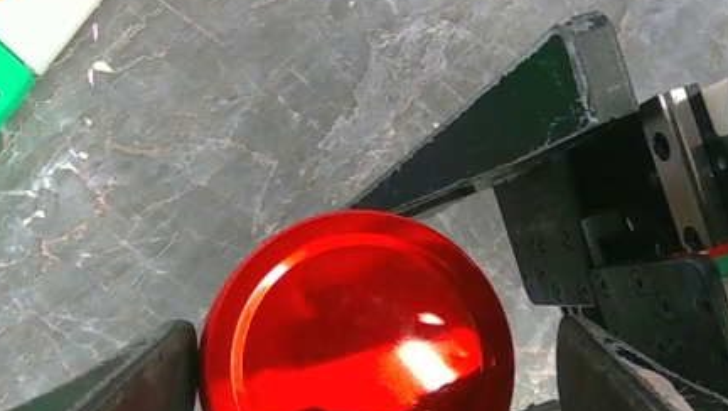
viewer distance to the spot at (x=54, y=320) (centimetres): 31
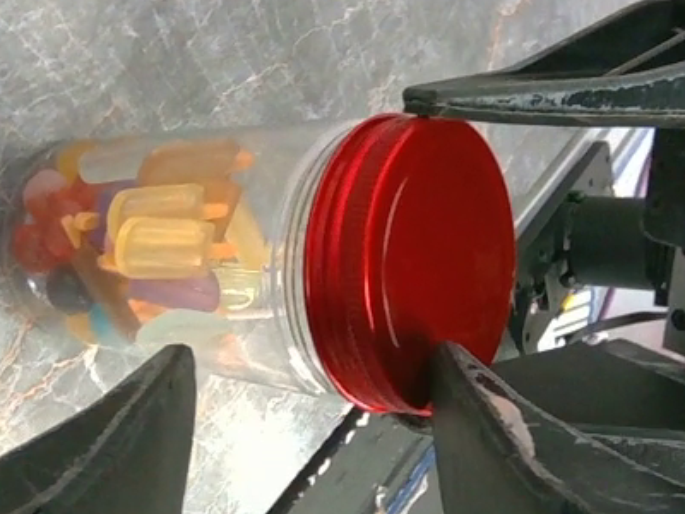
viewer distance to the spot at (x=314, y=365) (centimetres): 14
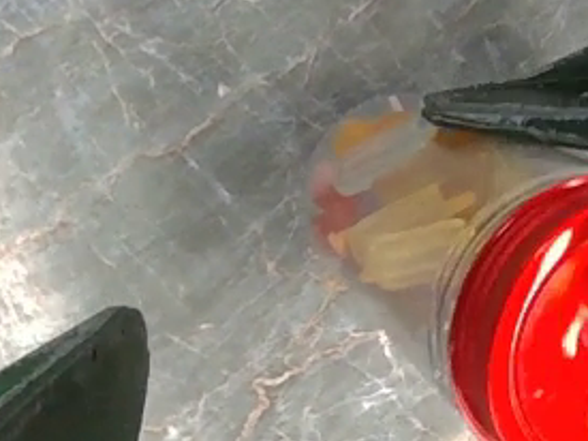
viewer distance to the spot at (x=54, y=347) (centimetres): 13
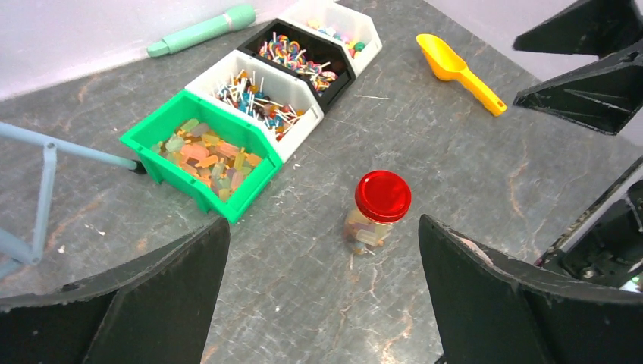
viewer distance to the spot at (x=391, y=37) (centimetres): 75
